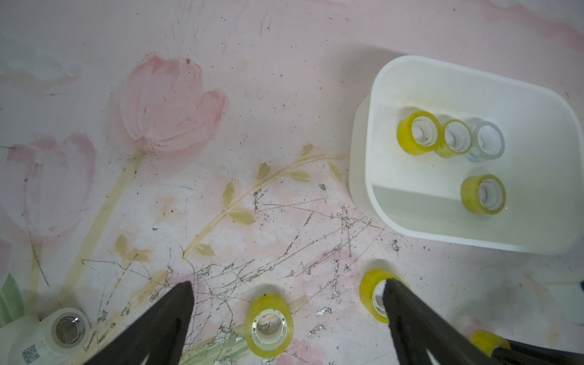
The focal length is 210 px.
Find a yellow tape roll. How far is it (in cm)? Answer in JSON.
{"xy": [268, 338], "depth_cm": 20.2}
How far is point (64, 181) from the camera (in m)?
0.21
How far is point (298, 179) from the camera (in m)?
0.24
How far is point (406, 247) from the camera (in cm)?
24.8
